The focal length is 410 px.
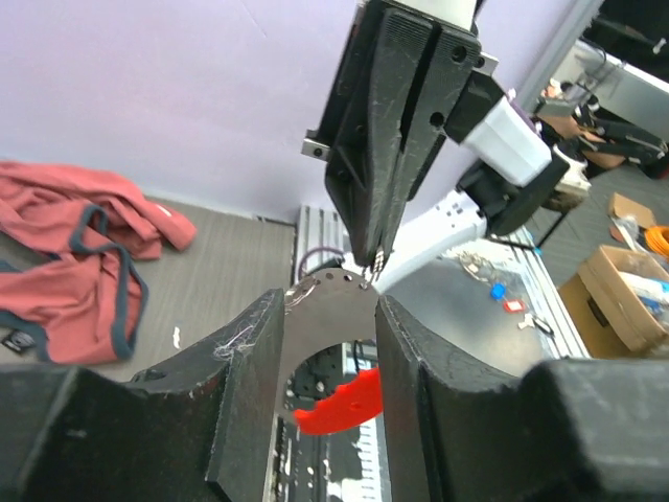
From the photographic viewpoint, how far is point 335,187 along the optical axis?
24.2 cm

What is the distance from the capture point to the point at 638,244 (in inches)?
119.05

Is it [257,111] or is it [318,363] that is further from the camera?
[257,111]

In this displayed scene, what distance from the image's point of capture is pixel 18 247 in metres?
0.58

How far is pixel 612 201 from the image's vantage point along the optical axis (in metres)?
3.39

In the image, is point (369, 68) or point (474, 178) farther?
point (474, 178)

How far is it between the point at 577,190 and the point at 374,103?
1.34 meters

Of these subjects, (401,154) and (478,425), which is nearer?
(478,425)

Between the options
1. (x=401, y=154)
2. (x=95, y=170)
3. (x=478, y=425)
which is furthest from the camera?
(x=95, y=170)

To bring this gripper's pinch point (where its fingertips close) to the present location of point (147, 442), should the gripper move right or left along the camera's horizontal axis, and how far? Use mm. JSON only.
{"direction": "left", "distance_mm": 20}

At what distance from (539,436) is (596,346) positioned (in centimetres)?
121.5

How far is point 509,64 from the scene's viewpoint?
64.9 centimetres

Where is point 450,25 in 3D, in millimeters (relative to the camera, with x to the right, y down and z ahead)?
(56, -110, 197)

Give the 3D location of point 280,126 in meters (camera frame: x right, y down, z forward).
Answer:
(-0.095, -0.222, 0.719)

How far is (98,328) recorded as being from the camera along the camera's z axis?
0.52 meters

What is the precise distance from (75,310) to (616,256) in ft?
4.08

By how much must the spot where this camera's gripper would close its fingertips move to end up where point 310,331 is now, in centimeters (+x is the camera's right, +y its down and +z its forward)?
(-1.0, 2.4, 6.5)

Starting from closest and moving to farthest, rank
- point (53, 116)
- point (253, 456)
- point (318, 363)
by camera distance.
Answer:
point (253, 456)
point (318, 363)
point (53, 116)

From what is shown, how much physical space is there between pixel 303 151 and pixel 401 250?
29.7 centimetres

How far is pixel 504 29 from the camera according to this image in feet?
2.01

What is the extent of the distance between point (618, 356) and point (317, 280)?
1061mm

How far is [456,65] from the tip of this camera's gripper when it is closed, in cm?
13.4

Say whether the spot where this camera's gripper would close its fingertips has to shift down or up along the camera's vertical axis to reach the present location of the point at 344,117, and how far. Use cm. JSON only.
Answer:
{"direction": "up", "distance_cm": 9.5}

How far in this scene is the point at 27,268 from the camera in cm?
56.3

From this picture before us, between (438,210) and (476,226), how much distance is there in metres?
0.05

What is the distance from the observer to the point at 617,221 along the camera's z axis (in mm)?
3189

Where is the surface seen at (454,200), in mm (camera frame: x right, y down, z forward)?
(158, -69, 541)
